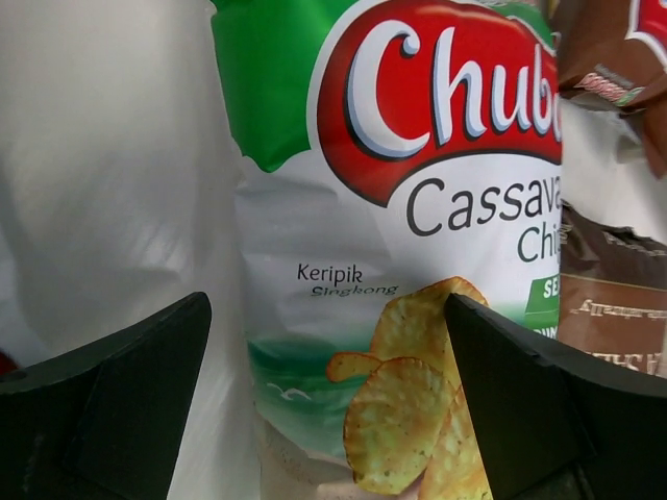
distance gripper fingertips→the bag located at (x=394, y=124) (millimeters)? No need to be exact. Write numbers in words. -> sixty-eight millimetres
